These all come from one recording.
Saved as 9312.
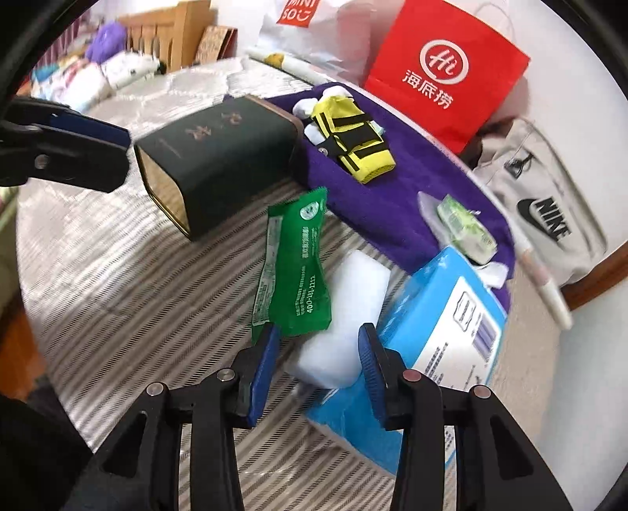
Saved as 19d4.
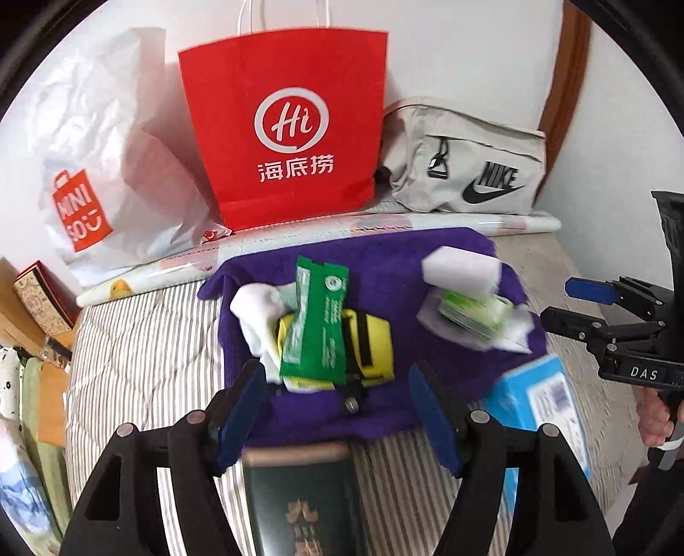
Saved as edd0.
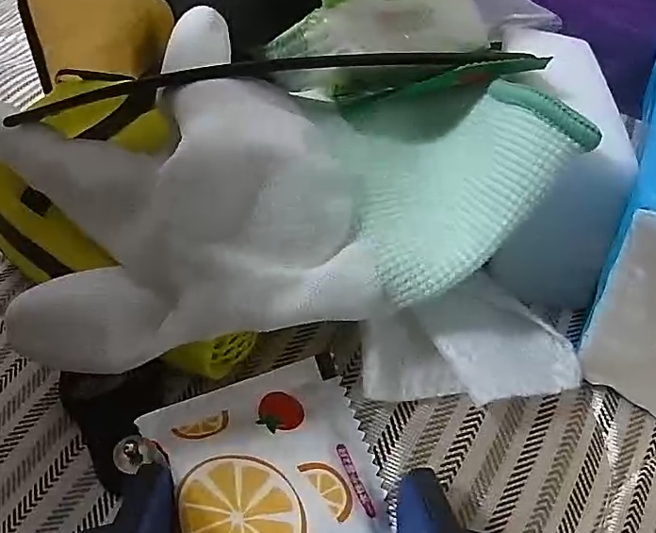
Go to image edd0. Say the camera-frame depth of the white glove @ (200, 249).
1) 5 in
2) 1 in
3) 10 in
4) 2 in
1
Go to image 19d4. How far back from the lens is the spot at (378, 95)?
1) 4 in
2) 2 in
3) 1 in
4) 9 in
4
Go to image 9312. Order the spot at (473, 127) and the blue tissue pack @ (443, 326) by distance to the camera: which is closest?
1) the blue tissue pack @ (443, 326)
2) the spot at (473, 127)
1
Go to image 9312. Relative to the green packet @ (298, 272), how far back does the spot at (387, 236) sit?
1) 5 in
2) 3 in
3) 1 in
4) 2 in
4
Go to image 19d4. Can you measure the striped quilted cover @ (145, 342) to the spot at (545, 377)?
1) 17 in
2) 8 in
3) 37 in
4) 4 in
1
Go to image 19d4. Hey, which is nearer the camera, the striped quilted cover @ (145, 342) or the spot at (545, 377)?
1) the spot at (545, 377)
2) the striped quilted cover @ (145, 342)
1
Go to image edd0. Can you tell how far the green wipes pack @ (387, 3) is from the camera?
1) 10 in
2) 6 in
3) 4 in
2
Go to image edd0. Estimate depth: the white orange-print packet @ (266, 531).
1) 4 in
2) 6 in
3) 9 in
1
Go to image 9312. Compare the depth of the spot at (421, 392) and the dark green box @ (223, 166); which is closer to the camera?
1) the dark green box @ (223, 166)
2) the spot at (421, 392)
2
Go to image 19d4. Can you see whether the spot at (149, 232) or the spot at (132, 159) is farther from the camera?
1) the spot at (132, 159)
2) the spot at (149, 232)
2
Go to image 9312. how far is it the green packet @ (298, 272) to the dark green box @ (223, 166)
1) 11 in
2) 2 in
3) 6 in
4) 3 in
4
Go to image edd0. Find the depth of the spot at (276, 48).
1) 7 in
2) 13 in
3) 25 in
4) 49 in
1
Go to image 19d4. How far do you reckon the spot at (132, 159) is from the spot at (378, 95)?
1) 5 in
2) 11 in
2
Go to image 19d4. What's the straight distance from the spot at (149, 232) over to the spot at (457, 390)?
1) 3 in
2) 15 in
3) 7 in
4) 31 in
2
